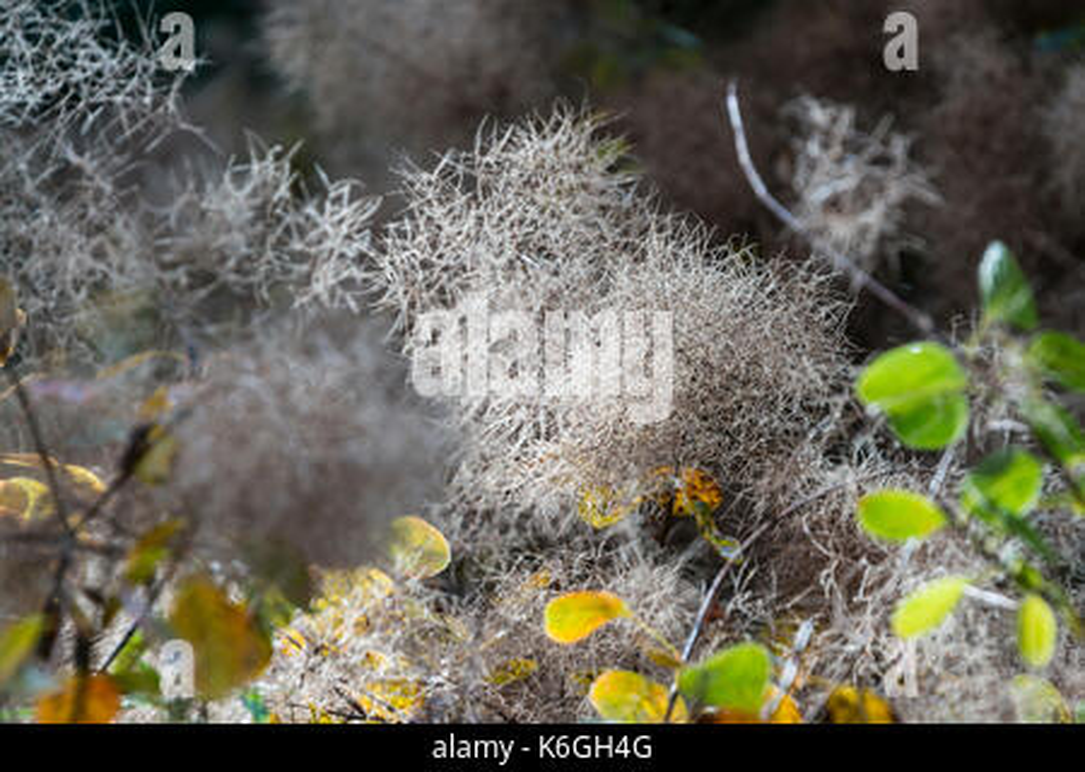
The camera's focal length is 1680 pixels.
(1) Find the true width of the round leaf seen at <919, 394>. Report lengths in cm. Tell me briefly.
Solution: Looks like 4.2 centimetres.
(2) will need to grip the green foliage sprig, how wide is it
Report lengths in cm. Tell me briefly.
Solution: 8.7 centimetres
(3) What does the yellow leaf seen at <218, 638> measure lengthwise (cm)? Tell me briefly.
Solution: About 4.8 centimetres, I think.
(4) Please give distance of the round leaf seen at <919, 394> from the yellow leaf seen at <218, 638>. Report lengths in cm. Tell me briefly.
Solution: roughly 29.1 centimetres
